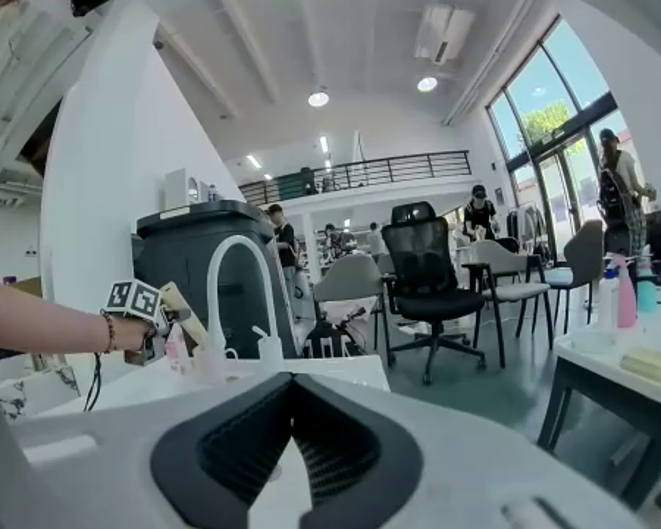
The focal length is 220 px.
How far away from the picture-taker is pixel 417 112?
16.889 ft

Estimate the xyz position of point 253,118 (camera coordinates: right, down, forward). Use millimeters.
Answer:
(-1976, -3974, 5128)

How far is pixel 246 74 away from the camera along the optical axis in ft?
13.898

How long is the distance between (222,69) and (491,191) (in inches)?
280.69

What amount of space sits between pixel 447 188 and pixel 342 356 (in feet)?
18.147

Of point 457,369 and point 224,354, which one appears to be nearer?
point 224,354

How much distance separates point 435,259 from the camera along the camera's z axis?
1615mm

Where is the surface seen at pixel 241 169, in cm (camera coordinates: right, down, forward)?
(-250.8, -276.5, 579.4)

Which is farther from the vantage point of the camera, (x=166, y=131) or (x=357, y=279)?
(x=166, y=131)

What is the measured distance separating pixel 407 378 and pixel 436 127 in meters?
6.381

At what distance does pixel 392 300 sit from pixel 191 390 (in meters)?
1.302

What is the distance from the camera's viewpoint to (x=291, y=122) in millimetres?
5241

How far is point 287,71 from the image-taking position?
4.388 metres

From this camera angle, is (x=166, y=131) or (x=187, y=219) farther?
(x=166, y=131)

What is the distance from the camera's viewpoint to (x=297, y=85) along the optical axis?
4.790 m

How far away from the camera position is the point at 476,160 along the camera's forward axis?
507.7 cm

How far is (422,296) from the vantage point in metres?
1.516

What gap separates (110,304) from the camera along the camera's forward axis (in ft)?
0.896

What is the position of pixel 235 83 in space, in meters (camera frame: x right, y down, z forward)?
(-2.253, -4.650, 4.390)

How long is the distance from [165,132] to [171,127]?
0.564 feet

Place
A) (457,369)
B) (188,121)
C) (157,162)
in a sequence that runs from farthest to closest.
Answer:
(188,121)
(157,162)
(457,369)

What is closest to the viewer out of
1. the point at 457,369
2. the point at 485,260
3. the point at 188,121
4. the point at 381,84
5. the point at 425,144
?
the point at 457,369

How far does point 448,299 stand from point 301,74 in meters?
6.047
